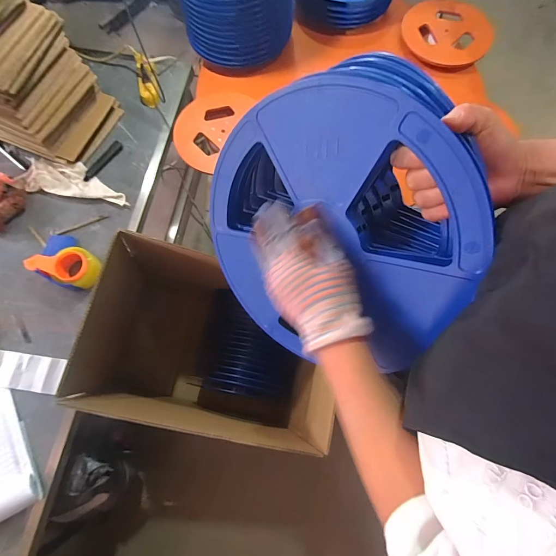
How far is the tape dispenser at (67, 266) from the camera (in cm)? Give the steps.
Endpoints: (30, 256), (93, 286)
True size ≈ 18.1 cm
Size in the image = √((93 − 30)² + (286 − 256)²) = 70 px
Focal length ≈ 330 px
Depth = focal length × true size ÷ size in the image = 330 × 18.1 ÷ 70 = 85.3 cm
